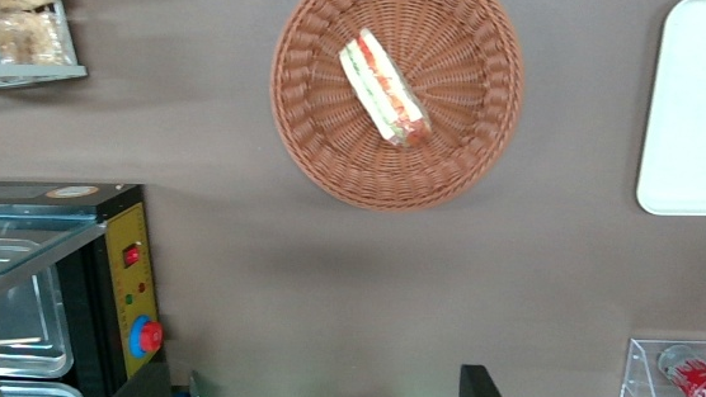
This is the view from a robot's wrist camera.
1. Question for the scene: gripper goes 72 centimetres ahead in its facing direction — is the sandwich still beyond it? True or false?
false
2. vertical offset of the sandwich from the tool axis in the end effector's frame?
Move 12.6 centimetres up.
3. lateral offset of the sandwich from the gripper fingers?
Roughly 4.6 centimetres right.
